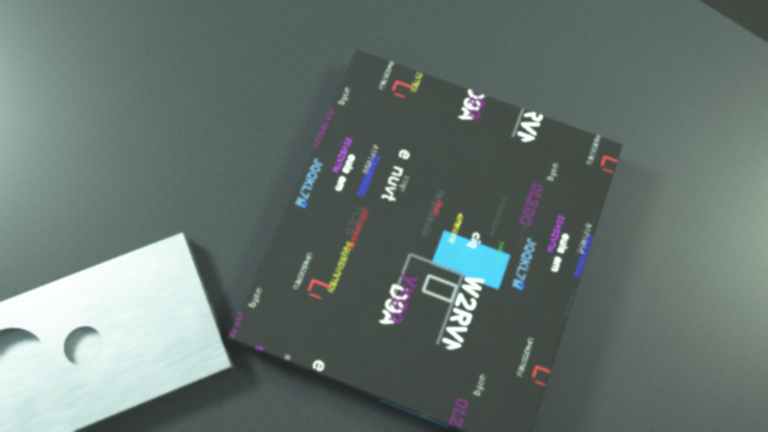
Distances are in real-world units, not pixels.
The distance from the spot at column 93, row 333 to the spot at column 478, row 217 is 28 cm.
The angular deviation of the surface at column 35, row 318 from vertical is 90 degrees.
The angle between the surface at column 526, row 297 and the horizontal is 0 degrees.
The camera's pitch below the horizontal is 73 degrees.
